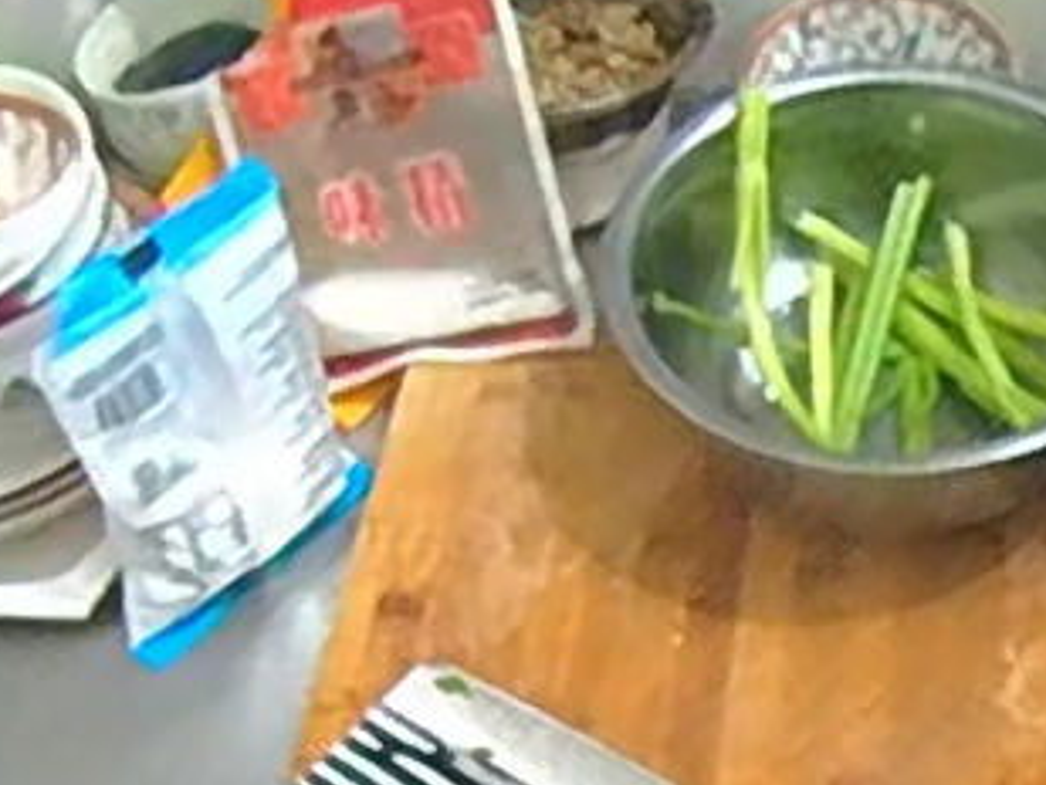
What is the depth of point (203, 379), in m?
0.744
